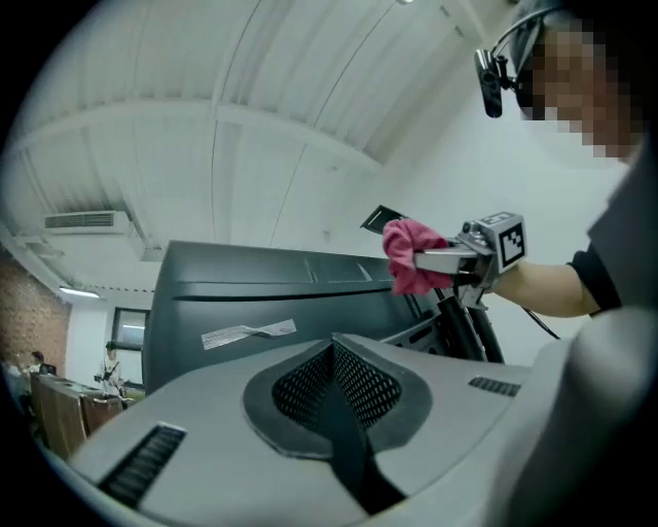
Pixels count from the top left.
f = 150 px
Query: How much depth separates the surface at (365, 288) from the surface at (336, 237), in m? Round it.
Result: 1.57 m
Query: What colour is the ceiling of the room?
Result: The ceiling is white.
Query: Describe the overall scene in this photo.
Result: A person on the right wearing head-mounted gear reaches out with a hand-held gripper that holds a piece of fabric near a large dark panel. In the foreground is the pale body of a device with dark grip-like jaws and vents. The room behind has a white ribbed ceiling, and a few people and furniture are visible in the distance on the left.
Query: Which of the surface at (437, 161) and the surface at (330, 316) is the camera farther from?
Result: The surface at (437, 161)
Query: Range to the pink cloth at pixel (408, 260), in m? Round it.
Result: 0.19 m
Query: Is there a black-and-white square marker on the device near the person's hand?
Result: Yes, there is a black-and-white square marker on it.
